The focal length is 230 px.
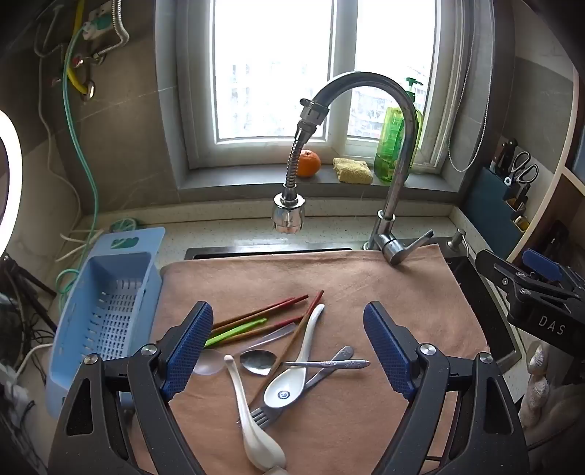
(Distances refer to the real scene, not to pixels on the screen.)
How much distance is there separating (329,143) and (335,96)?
34.6 cm

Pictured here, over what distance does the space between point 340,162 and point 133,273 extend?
51.7 cm

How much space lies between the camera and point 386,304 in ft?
1.056

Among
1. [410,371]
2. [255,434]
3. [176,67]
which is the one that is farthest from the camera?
[176,67]

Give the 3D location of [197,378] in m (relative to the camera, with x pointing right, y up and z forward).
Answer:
(-0.116, -0.173, 0.233)

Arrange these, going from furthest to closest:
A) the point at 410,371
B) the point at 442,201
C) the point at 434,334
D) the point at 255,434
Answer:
1. the point at 442,201
2. the point at 434,334
3. the point at 255,434
4. the point at 410,371

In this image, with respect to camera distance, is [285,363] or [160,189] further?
[160,189]

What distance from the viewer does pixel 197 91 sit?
0.413m

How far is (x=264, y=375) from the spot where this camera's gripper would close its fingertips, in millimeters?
178

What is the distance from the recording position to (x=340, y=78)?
0.675 ft

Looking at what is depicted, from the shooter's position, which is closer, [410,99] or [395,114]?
[410,99]

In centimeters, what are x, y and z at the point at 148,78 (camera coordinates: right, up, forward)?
(-26.9, 31.8, 28.1)

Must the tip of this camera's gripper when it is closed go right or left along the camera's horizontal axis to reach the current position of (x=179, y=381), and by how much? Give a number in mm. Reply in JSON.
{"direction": "left", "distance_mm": 41}

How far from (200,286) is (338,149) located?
1.577 ft

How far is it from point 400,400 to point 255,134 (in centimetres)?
63.6

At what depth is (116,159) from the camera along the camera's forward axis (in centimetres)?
38.1

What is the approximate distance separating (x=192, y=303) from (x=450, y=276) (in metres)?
0.467

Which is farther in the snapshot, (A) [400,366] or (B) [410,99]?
(B) [410,99]

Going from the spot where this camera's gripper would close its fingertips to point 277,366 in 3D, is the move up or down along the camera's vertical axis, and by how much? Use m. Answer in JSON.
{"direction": "down", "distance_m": 0.120}

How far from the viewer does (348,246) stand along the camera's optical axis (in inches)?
18.53

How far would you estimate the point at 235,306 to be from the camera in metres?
0.317

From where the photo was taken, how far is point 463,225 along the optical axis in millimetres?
512

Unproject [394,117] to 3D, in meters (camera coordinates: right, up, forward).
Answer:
(0.248, 0.294, 0.422)

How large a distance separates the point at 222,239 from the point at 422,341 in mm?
428

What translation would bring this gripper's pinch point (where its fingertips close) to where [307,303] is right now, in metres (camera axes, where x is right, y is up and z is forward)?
(0.029, -0.055, 0.196)

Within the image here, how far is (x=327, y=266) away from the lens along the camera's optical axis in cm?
37.7

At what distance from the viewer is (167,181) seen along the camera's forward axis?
1.471 ft
